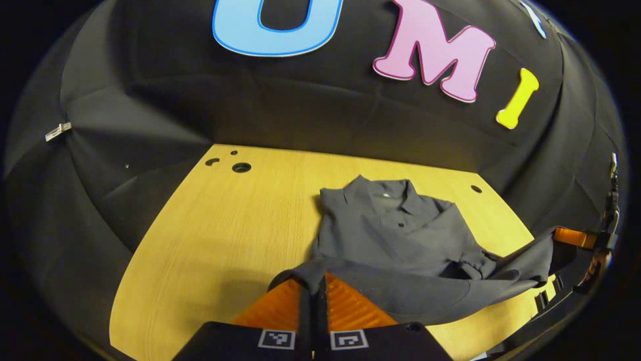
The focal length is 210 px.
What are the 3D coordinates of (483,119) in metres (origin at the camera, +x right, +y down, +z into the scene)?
(0.571, -0.246, 0.542)

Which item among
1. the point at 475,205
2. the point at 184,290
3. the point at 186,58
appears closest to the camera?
the point at 184,290

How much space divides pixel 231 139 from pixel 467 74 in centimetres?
76.8

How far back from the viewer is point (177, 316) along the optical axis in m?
0.19

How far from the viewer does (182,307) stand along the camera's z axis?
20.8cm

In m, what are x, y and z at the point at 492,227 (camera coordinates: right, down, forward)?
(0.549, 0.166, 0.482)

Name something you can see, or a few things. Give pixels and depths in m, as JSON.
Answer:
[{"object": "yellow wood-grain tabletop", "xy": [210, 238], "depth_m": 0.343}]

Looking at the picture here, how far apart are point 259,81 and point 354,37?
0.27 m

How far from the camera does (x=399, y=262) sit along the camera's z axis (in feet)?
1.10

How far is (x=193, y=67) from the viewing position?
38.7cm

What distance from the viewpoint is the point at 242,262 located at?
31.2 centimetres

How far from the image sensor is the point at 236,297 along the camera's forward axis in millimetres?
254

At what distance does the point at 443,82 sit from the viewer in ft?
1.49

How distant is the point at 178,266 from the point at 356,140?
591 mm

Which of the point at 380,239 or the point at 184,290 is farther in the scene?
the point at 380,239

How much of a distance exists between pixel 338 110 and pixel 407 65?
240mm

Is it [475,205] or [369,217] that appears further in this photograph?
[475,205]

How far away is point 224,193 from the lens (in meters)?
0.46
